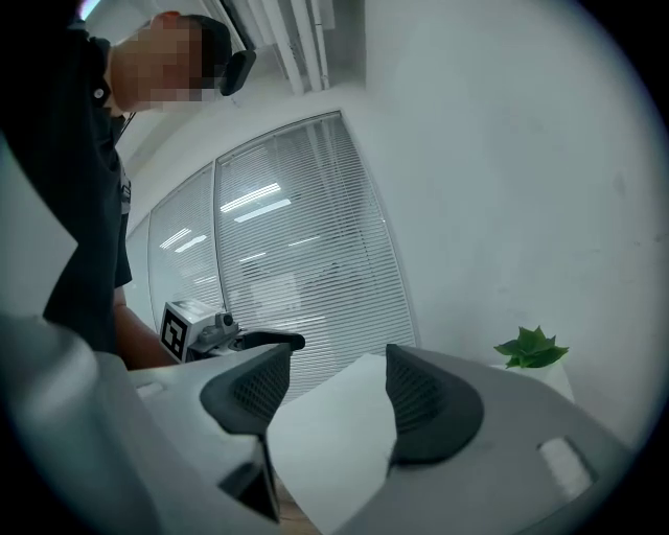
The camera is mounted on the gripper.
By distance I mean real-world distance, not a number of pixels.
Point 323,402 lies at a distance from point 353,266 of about 62 centimeters.
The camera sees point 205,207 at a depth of 98 centimeters.
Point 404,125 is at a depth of 72 centimeters.
